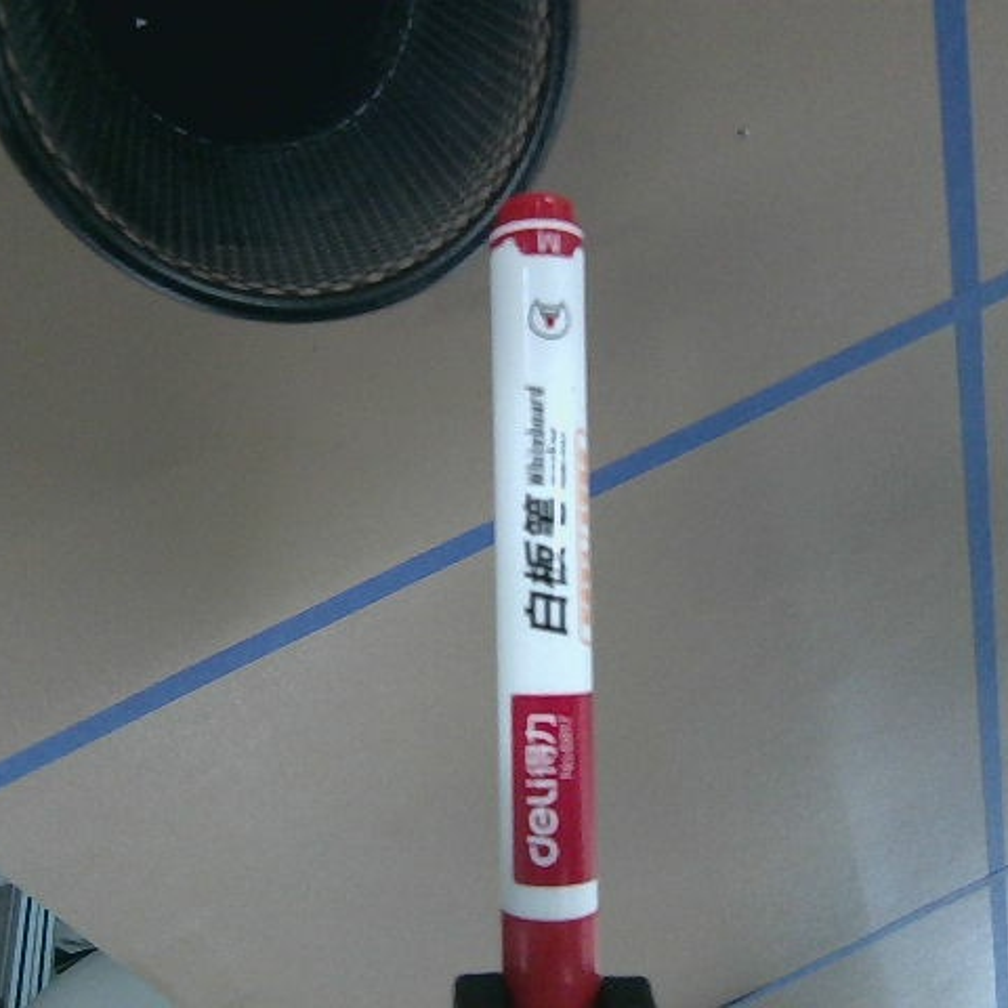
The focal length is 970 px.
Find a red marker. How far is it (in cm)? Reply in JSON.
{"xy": [544, 576], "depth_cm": 14.2}
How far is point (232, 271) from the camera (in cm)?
18.3
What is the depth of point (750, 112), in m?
0.286
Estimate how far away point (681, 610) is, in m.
0.394
